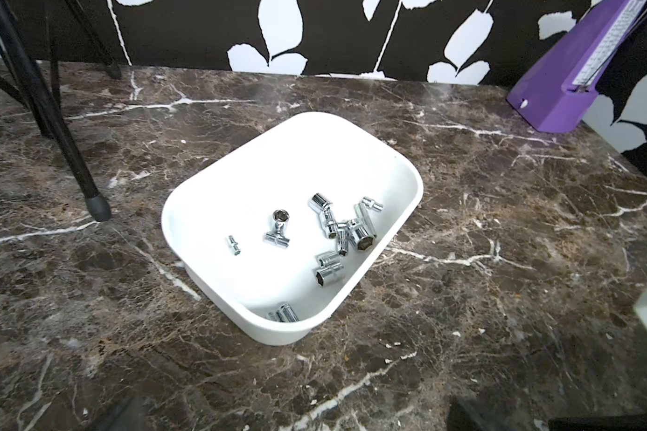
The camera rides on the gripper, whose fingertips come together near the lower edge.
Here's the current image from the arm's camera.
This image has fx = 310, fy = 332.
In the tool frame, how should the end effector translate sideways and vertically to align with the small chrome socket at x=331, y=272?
3.0 cm to the right / 8.0 cm down
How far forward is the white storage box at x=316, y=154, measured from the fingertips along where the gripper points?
33.0 cm
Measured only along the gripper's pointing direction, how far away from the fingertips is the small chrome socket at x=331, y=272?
19.6 cm
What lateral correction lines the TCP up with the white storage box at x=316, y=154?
2.0 cm to the right
